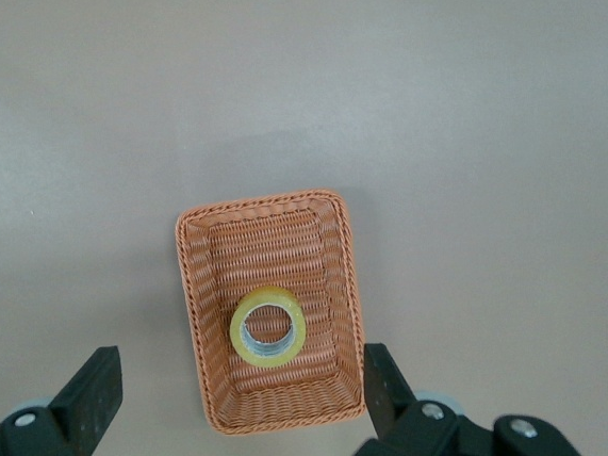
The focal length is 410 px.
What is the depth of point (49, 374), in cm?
65.2
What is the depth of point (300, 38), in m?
0.613
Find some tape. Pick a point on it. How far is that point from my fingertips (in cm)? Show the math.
Where the fingertips would meet: pixel (242, 352), depth ≈ 16.4 cm
Tape: pixel (259, 354), depth ≈ 62.0 cm
Ahead = object depth - fingertip depth = 62.0 - 16.4 = 45.6 cm
Right of the fingertips ≈ -0.5 cm
Down from the fingertips ≈ 17.0 cm
Total distance = sqrt(ahead^2 + right^2 + down^2) = sqrt(45.6^2 + (-0.5)^2 + 17.0^2) = 48.7 cm
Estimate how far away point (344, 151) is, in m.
0.623
